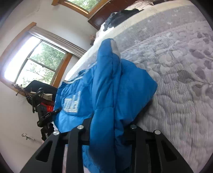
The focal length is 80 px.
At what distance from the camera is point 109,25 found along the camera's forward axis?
1513mm

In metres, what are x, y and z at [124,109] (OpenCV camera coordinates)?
(0.019, 0.020, 0.085)

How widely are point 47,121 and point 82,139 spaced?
0.396m

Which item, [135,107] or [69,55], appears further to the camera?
[69,55]

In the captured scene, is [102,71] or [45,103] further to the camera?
[45,103]

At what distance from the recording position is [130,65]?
0.380 ft

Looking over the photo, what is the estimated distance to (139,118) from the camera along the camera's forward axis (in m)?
0.125

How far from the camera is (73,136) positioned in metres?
0.063

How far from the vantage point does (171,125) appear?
79 mm

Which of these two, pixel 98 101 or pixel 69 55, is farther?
pixel 69 55

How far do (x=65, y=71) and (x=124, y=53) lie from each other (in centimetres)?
193.9

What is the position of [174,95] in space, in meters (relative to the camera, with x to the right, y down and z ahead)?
(0.100, 0.007, 0.090)

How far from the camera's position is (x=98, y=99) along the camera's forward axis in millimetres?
89

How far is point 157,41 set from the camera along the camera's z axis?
0.136 metres

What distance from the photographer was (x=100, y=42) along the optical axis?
441 mm

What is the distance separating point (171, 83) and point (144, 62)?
0.078 meters

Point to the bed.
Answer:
[179, 79]

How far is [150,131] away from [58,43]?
7.695ft
